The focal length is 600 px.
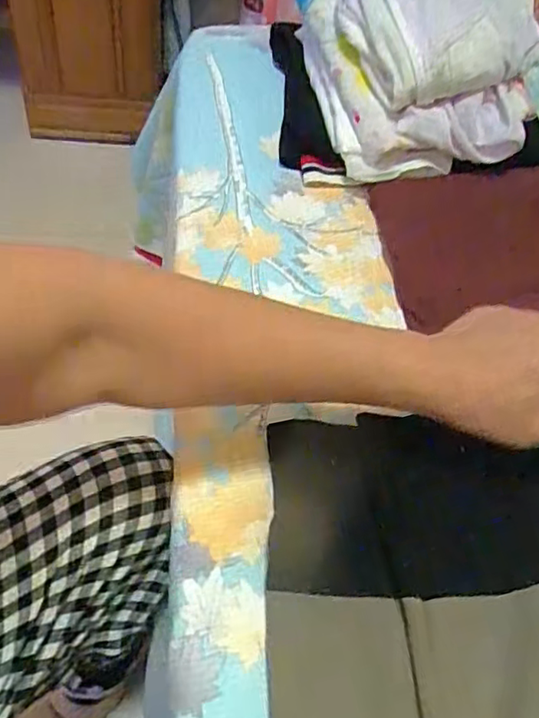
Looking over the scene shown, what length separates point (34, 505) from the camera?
16.54 inches

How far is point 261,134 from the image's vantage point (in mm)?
662

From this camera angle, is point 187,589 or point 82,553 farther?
point 82,553

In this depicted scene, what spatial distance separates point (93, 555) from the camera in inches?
16.50

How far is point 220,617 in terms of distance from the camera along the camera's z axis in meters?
0.365

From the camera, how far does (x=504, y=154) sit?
21.45 inches

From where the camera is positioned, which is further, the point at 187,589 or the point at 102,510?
the point at 102,510

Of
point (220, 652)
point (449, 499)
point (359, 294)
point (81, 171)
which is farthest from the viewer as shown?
point (81, 171)

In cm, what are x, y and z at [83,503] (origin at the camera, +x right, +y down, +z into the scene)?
(-13.1, 10.1, 42.2)

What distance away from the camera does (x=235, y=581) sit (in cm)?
37.7

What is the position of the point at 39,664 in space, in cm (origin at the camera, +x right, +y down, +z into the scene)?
(-15.9, 21.1, 42.0)

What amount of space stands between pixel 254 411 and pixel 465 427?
0.151m

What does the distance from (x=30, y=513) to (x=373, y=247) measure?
1.173 ft

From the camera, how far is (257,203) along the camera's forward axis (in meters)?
0.566

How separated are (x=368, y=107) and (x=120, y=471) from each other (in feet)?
1.254

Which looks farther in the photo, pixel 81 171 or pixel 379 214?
pixel 81 171

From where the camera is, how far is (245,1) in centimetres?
130.0

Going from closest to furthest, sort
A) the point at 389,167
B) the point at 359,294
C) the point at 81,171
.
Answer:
1. the point at 359,294
2. the point at 389,167
3. the point at 81,171

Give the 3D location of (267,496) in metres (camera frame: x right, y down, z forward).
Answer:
(-0.001, 0.092, 0.408)

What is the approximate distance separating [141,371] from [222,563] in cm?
15.2

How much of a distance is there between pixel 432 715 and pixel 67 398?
0.815 ft

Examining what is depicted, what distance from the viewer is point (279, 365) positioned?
32.0cm

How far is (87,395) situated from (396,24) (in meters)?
0.432
